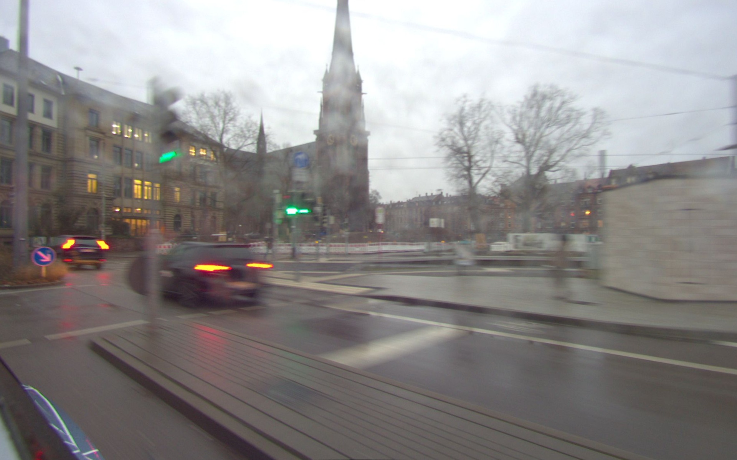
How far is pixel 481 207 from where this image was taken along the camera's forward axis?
5333cm

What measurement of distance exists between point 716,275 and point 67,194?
54547mm

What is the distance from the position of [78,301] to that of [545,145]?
50.5 meters

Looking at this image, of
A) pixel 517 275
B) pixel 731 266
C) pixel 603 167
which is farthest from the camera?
pixel 603 167

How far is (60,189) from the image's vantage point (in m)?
42.6

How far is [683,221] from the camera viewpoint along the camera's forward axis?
868 cm

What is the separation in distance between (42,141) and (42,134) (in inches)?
34.5

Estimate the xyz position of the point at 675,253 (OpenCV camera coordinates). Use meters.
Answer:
(7.10, 0.54, 8.71)

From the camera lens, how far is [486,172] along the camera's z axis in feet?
171

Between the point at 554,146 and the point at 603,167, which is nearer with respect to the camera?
the point at 603,167

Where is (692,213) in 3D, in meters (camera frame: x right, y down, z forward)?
(7.47, -0.33, 8.68)

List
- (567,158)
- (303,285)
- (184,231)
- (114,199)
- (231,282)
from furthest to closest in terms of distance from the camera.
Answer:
1. (184,231)
2. (114,199)
3. (567,158)
4. (303,285)
5. (231,282)

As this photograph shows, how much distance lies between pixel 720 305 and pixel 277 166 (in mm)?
48801

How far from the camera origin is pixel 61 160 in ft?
162

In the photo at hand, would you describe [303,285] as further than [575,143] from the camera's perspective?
No

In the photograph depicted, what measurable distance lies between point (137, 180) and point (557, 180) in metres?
60.3

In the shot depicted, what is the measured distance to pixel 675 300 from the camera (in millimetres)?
8720

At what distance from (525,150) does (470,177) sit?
7699 mm

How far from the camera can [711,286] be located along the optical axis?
862 centimetres

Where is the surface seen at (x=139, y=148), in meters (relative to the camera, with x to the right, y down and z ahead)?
(-34.59, -12.06, 59.25)

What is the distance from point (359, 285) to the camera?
12349 mm

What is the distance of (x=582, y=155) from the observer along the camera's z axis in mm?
47465

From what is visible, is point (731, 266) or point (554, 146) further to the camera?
point (554, 146)
